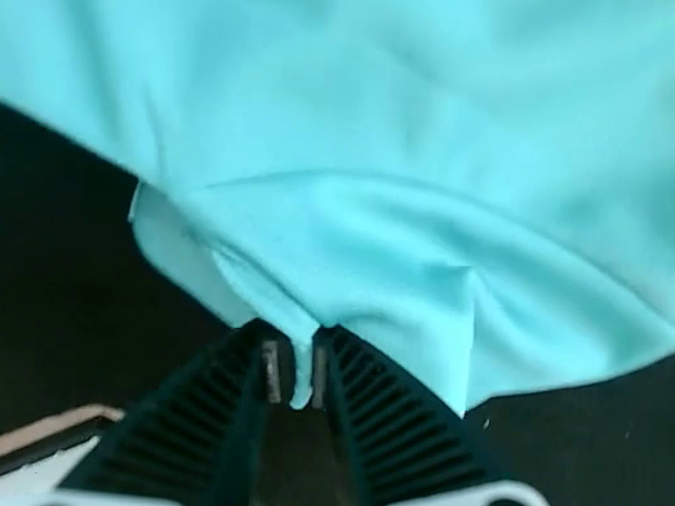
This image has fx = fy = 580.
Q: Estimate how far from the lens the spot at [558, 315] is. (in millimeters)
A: 154 millimeters
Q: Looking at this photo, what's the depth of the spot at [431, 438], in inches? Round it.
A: 4 inches
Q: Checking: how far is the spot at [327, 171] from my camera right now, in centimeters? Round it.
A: 14 centimeters
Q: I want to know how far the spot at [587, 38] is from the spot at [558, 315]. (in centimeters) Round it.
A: 7 centimeters
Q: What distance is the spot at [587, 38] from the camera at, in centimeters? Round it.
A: 13 centimeters
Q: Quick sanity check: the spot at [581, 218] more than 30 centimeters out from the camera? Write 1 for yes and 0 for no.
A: 0
